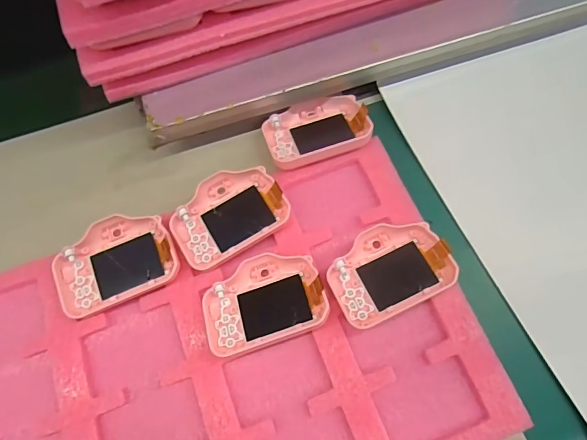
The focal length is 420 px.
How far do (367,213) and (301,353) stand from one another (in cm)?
11.6

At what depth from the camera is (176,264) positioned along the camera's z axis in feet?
0.999

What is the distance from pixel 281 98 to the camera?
1.085 ft

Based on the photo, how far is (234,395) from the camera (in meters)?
0.287

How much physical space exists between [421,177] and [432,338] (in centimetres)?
12.8

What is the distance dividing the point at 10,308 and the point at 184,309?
0.418ft

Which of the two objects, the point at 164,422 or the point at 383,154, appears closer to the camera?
the point at 164,422

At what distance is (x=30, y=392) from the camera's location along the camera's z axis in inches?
11.18

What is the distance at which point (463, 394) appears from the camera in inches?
11.09

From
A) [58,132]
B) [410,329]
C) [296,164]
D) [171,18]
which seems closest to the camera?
[171,18]

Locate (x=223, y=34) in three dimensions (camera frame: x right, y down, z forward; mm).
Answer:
(-49, -131, 294)

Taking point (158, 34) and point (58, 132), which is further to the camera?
point (58, 132)

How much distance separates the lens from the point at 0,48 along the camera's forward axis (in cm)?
56.3

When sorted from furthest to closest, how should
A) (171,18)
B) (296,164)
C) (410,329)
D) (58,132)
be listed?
(58,132) → (296,164) → (410,329) → (171,18)

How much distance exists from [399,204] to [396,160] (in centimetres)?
5.2

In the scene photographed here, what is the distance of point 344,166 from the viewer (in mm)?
341

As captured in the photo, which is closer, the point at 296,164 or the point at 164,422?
the point at 164,422

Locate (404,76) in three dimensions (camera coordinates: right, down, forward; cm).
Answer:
(9.7, -12.5, 36.3)

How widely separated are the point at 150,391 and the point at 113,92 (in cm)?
21.6

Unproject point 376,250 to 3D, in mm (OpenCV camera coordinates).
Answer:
(62, 23, 308)

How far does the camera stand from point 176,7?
26.4 cm

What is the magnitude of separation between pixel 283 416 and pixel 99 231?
0.185m

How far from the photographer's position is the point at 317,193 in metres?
0.333
